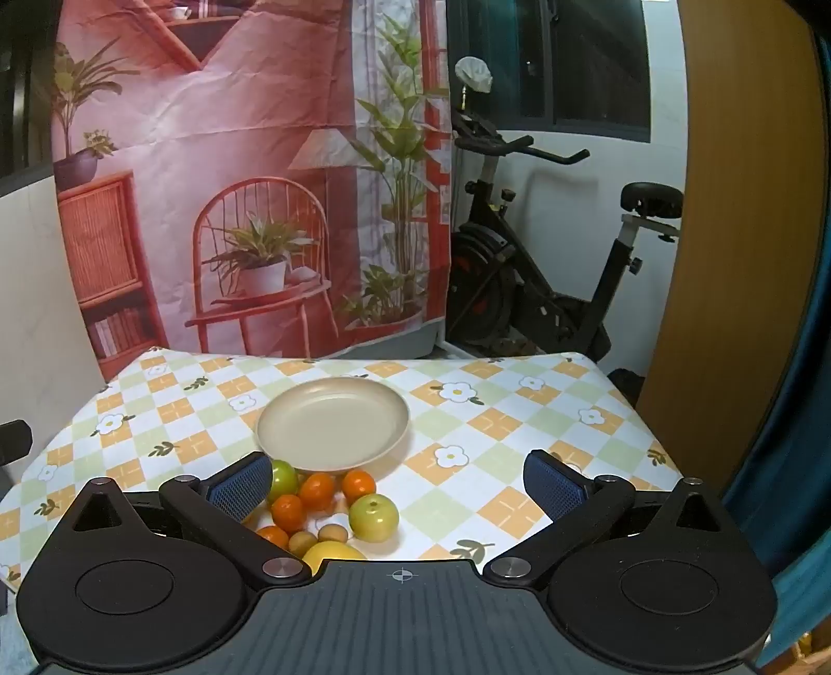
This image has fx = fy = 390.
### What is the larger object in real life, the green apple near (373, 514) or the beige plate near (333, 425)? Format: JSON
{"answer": "beige plate"}

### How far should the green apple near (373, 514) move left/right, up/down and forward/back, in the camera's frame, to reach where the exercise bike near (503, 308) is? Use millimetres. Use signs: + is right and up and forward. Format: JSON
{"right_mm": 425, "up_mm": 349, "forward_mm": 1103}

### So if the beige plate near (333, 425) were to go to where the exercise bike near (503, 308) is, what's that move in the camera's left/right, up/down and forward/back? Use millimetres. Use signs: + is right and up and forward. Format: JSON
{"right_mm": 488, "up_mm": 293, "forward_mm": 935}

